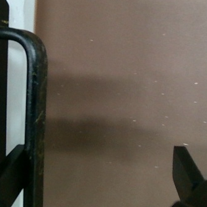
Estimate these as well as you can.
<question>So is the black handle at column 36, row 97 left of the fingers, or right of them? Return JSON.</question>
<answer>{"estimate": "left"}</answer>
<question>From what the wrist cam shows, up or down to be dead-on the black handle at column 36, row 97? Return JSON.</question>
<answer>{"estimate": "up"}</answer>
